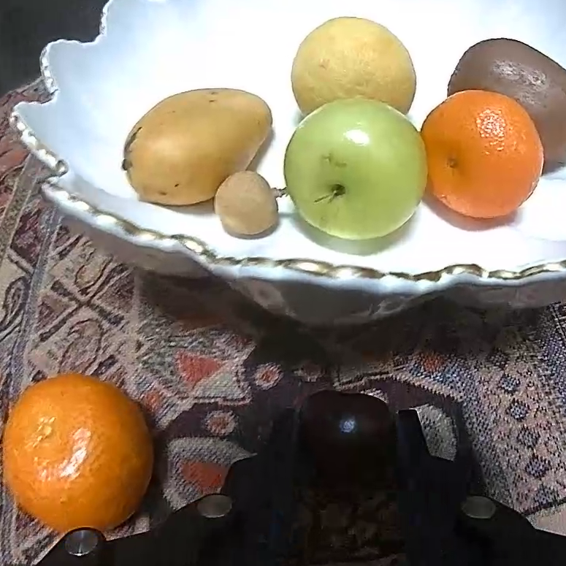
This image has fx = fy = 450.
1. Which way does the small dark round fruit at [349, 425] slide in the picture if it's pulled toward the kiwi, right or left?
right
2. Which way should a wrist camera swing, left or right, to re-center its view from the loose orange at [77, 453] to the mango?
right
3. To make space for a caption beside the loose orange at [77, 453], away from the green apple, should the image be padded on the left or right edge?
left
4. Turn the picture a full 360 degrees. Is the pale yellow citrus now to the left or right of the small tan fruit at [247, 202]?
right
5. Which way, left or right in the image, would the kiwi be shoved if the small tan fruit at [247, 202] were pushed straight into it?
right
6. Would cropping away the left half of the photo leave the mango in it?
no
